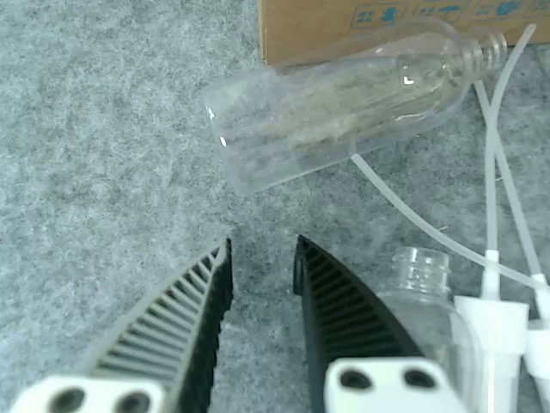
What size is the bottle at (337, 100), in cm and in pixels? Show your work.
Real size ≈ 13.5 cm
Endpoints: (218, 143), (505, 41)
Size in the image = √((505 − 218)² + (143 − 41)²) = 305 px
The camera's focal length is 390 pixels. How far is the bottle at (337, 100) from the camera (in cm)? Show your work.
Distance from the camera = focal length × real size / size in the image = 390 × 13.5 / 305 = 17.3 cm
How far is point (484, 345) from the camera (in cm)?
14.1
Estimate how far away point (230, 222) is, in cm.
17.1
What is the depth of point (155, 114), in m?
0.183
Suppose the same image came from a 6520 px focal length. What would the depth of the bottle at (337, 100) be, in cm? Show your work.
Distance from the camera = focal length × real size / size in the image = 6520 × 13.5 / 305 = 288.6 cm
